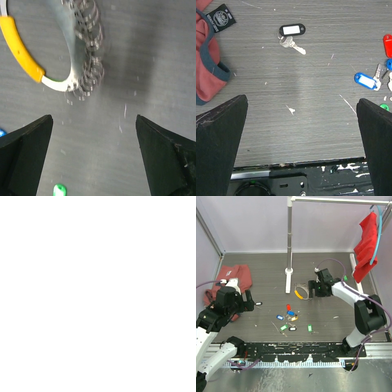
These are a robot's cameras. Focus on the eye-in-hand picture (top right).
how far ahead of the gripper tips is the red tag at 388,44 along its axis 21.4 centimeters.
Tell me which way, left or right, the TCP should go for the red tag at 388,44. Right.
